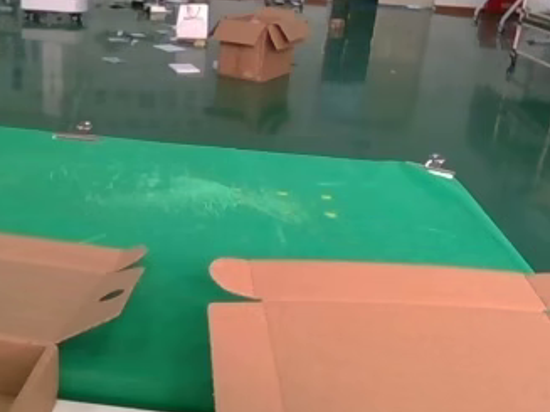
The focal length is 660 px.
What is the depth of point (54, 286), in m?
0.618
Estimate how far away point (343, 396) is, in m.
0.430
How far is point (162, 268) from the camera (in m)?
0.675
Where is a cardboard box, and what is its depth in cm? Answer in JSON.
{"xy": [259, 41], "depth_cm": 401.9}
